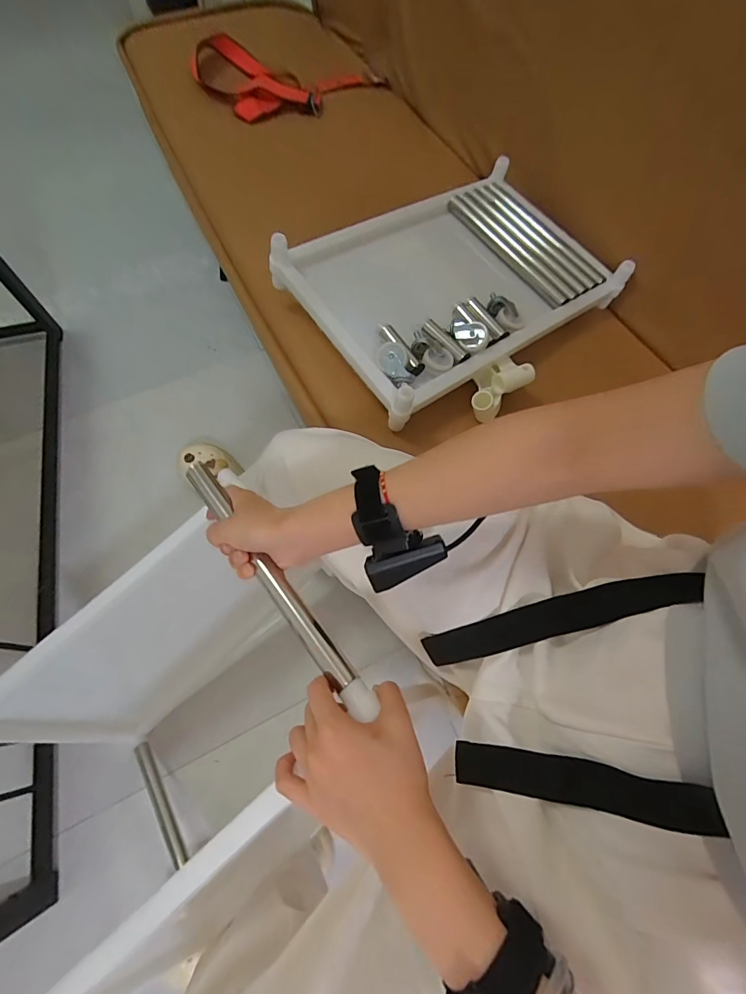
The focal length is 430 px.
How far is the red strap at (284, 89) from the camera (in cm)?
88.9
